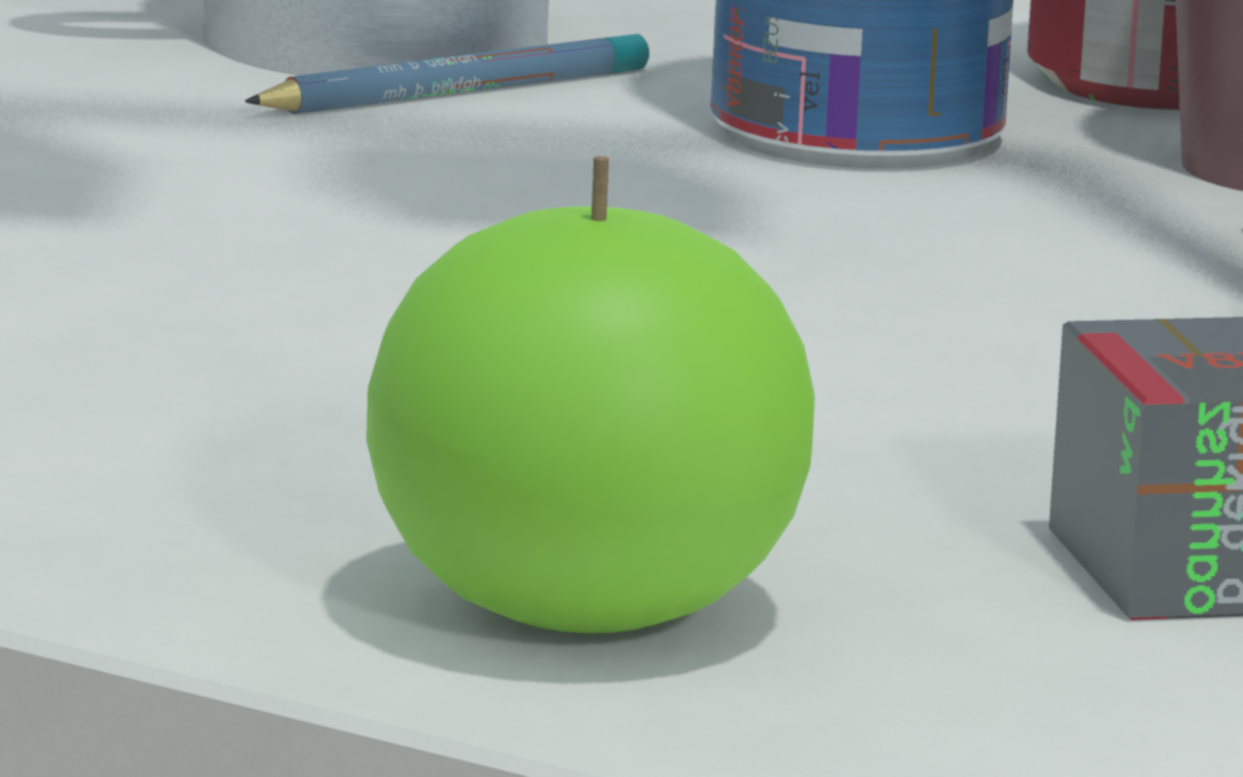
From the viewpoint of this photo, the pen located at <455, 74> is 117.3 cm away.
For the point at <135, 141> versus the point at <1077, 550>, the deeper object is the point at <135, 141>.
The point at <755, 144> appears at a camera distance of 113.7 cm.
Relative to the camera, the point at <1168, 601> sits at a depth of 85.7 cm.
